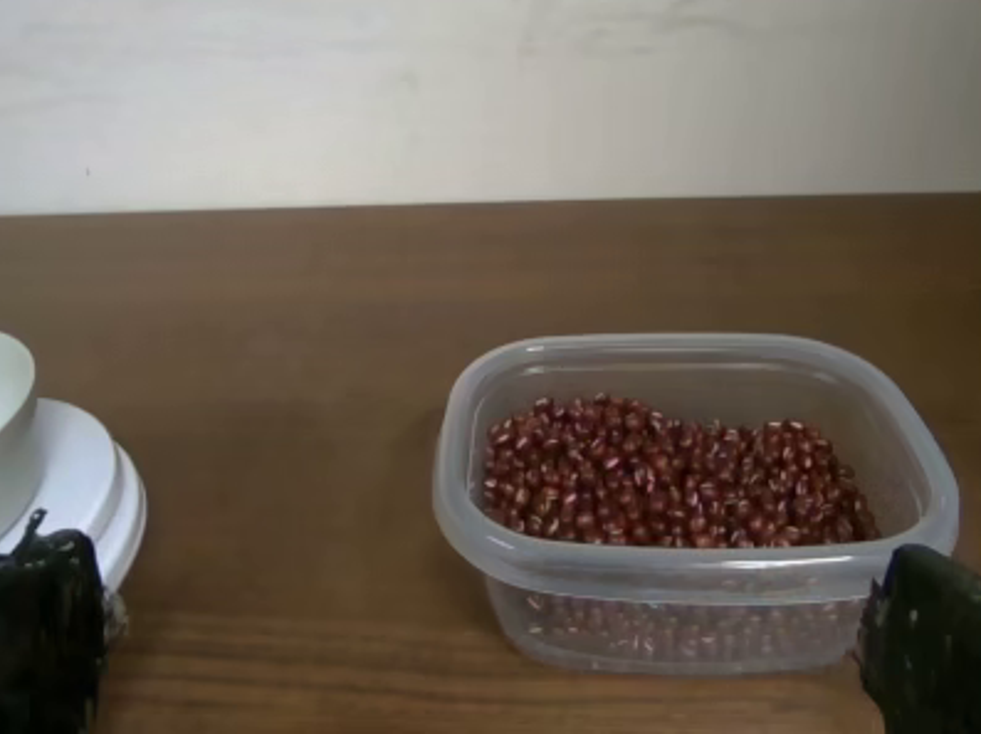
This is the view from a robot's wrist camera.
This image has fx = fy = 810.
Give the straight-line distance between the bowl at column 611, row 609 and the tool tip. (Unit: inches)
Distance from the claw tips to the bowl at column 611, row 609 is estimated at 6 in.
